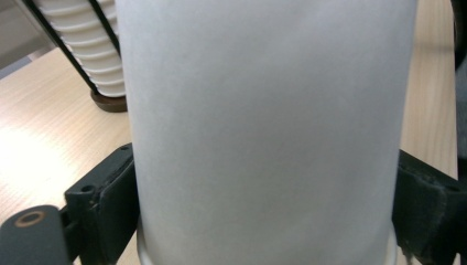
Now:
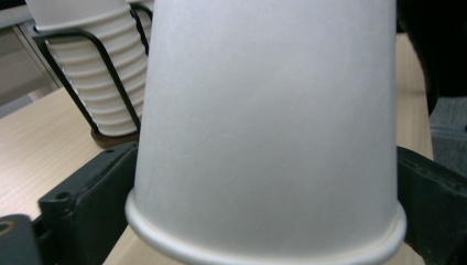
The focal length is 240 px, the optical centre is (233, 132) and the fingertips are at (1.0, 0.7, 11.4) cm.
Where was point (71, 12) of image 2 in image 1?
out of view
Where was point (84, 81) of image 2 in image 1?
[77, 37]
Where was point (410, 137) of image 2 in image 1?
[430, 108]
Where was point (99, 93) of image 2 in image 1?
[95, 51]
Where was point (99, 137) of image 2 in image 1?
[100, 98]
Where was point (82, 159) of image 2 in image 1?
[83, 122]
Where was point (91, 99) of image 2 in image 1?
[87, 58]
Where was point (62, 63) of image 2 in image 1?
[52, 17]
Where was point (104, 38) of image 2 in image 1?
out of view
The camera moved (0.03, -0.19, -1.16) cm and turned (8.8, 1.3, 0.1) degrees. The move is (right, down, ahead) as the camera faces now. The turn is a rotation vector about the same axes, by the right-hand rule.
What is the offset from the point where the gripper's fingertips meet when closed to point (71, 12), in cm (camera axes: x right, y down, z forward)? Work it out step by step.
In image 1: out of view, so can't triangulate
Depth by eye ≈ 20.3 cm
Right of the camera ≈ -13.9 cm
Down from the camera ≈ -10.3 cm
Offset = (right, down, depth) - fingertips = (-13.9, -10.3, 20.3) - (1.0, 0.7, 11.4) = (-14.9, -11.0, 8.9) cm
Would the fingertips close on that exact spot? no
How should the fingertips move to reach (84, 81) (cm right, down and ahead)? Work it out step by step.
In image 1: (77, 37)
Lens distortion: small
With the camera's turn undone = (77, 37) rotated by (-8.8, -1.3, -0.1) degrees = (77, 77)
Disparity in x = 77 - 84 = -7 px, too small to triangulate
Depth by eye ≈ 23.5 cm
Right of the camera ≈ -14.8 cm
Down from the camera ≈ -5.1 cm
Offset = (right, down, depth) - fingertips = (-14.8, -5.1, 23.5) - (1.0, 0.7, 11.4) = (-15.8, -5.8, 12.1) cm
Would the fingertips close on that exact spot? no
